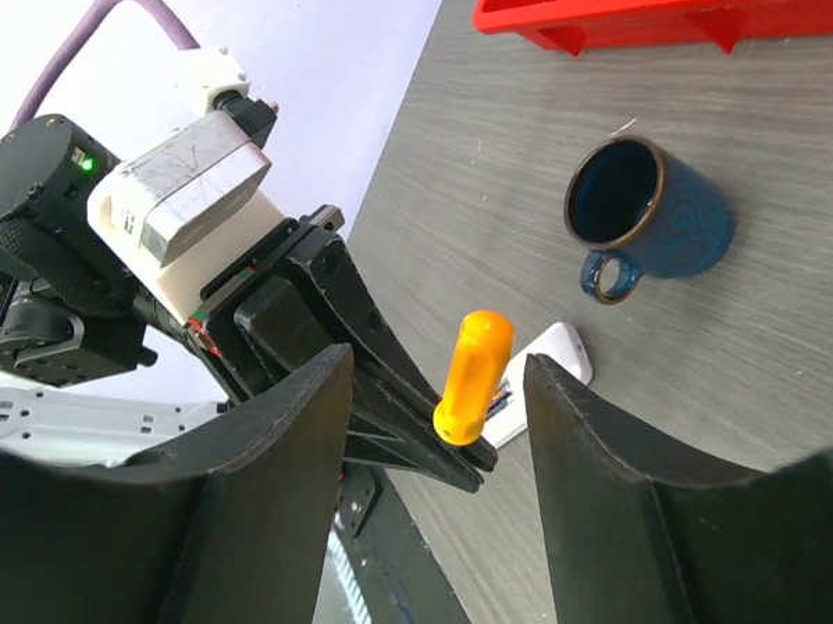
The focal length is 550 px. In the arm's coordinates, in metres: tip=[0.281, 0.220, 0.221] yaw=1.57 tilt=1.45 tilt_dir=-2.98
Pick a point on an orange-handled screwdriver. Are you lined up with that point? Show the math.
Orange-handled screwdriver: pixel (483, 346)
Spot straight below the gripper: (470, 364)
Offset right in the image ≈ 0.007 m
Offset up in the image ≈ 0.002 m
Image right, in the arm's axes = (cos(yaw), sin(yaw)) = (cos(1.57), sin(1.57)) = (0.001, 1.000)
Image up, in the arm's axes = (-sin(yaw), cos(yaw)) = (-1.000, 0.001)
Move = offset right * image right + offset up * image up = 0.007 * (0.001, 1.000) + 0.002 * (-1.000, 0.001) = (-0.002, 0.007) m
Goal = tip + move = (0.281, 0.220) + (-0.002, 0.007) = (0.279, 0.227) m
Distance to move = sqrt((-0.002)^2 + 0.007^2) = 0.007 m
Lined up (within 0.02 m)? 0.007 < 0.02, so yes
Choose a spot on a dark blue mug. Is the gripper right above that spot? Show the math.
Dark blue mug: pixel (650, 214)
Spot straight below the gripper: (470, 364)
Offset right in the image ≈ 0.002 m
Offset up in the image ≈ 0.101 m
Image right, in the arm's axes = (cos(yaw), sin(yaw)) = (cos(1.57), sin(1.57)) = (0.001, 1.000)
Image up, in the arm's axes = (-sin(yaw), cos(yaw)) = (-1.000, 0.001)
Move = offset right * image right + offset up * image up = 0.002 * (0.001, 1.000) + 0.101 * (-1.000, 0.001) = (-0.101, 0.002) m
Goal = tip + move = (0.281, 0.220) + (-0.101, 0.002) = (0.180, 0.222) m
Distance to move = sqrt((-0.101)^2 + 0.002^2) = 0.101 m
Lined up (within 0.02 m)? 0.101 >= 0.02, so no
